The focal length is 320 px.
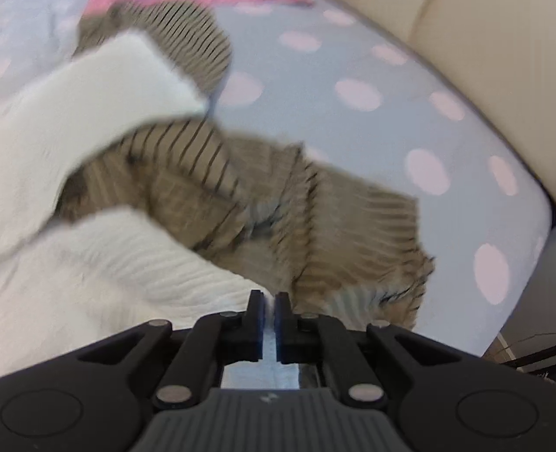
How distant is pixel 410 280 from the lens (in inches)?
10.30

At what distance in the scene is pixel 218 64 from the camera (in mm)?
383

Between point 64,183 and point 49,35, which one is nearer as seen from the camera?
point 64,183

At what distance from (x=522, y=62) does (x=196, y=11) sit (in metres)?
0.530

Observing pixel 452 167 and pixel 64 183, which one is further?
pixel 452 167

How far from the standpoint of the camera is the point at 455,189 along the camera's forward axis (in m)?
0.366

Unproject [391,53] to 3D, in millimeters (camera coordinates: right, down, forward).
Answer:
(214, -323, 519)

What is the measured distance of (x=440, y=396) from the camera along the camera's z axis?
0.051 metres

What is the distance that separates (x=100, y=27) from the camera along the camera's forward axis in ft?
1.248

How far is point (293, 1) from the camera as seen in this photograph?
55.6 centimetres

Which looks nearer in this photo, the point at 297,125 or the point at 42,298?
the point at 42,298

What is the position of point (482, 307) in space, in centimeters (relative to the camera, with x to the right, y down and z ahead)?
(22.3, 9.0, 29.4)

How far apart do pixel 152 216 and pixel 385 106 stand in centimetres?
35.3

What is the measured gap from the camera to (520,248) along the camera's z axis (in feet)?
1.147

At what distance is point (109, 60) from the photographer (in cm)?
29.2

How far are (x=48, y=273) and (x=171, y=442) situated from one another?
0.247 m

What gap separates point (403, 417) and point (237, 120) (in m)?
0.343
